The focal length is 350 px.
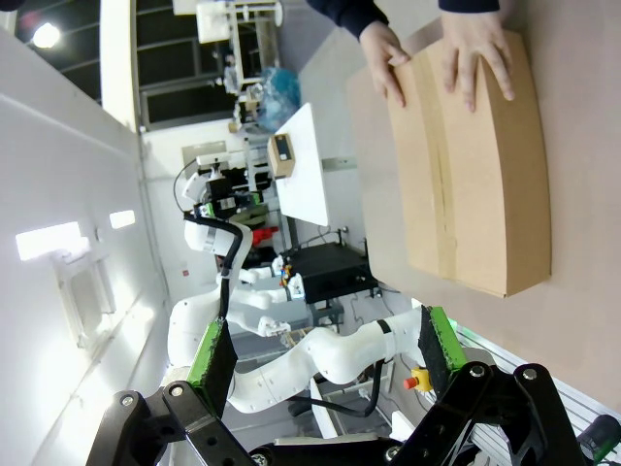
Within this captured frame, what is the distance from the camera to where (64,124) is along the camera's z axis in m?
2.460

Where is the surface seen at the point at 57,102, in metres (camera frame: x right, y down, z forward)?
(-2.149, -1.176, 2.302)

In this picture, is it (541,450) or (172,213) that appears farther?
(172,213)

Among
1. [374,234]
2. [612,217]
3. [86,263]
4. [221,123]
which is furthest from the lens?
[221,123]

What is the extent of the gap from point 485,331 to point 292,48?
13.756ft

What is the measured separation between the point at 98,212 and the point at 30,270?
154.5 centimetres

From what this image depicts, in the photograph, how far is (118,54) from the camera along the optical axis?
437.1 centimetres

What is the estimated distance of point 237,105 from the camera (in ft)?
16.062

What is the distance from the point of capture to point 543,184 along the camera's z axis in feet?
1.321

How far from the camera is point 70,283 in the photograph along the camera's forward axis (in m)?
2.238

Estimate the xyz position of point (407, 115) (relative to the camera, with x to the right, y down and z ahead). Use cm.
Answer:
(15.7, -20.6, 54.1)

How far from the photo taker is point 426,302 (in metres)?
0.791

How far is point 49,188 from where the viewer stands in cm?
213.8

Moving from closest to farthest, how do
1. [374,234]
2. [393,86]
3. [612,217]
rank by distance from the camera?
[612,217] → [393,86] → [374,234]

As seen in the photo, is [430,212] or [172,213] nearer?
[430,212]

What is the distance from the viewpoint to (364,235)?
10.099 ft

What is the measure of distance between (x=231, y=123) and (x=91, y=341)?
159.82 inches

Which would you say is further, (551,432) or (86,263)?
(86,263)

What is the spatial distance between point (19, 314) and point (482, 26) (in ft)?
7.489

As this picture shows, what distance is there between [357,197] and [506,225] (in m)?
2.676

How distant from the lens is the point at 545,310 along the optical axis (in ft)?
1.456

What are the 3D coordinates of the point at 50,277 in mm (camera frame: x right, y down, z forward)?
(-1785, 248, 1969)

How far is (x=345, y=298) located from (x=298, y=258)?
102.0 centimetres
